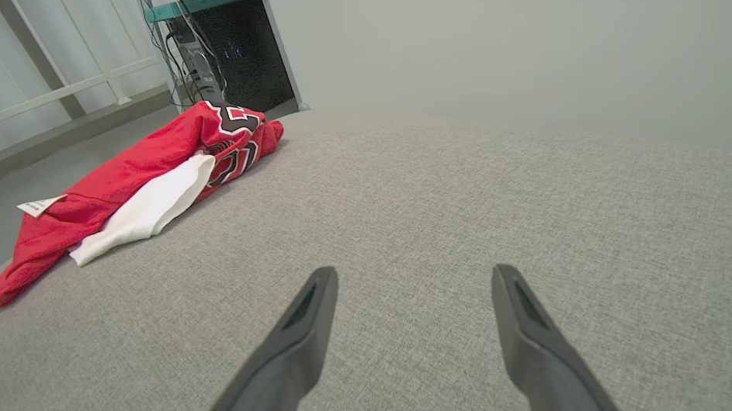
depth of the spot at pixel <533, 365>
Close to 7.2 centimeters.
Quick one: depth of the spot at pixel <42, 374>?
It's roughly 23.6 centimeters from the lens.
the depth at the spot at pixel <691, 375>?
The camera is 12.3 centimeters from the spot at pixel <691, 375>.
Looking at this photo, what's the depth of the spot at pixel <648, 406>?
I'd say 11.9 centimeters.
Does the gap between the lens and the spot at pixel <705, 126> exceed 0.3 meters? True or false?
true
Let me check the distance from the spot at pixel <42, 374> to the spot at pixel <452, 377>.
Estimated: 24.7 centimeters.
